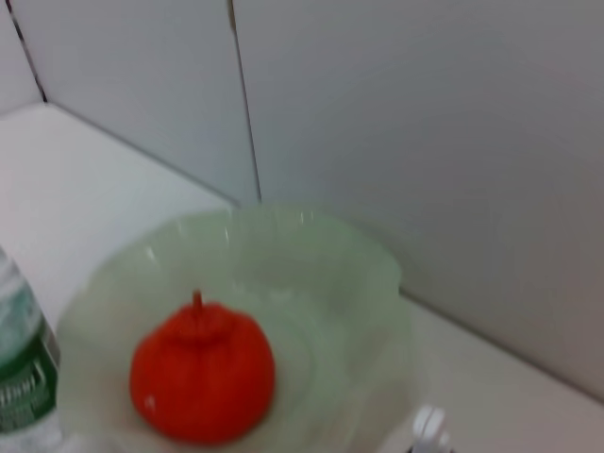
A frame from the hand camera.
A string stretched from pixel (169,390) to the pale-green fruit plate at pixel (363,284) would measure 147 mm.
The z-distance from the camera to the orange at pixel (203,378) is 328 mm.
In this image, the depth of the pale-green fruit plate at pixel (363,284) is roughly 398 mm.
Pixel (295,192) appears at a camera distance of 474 mm.
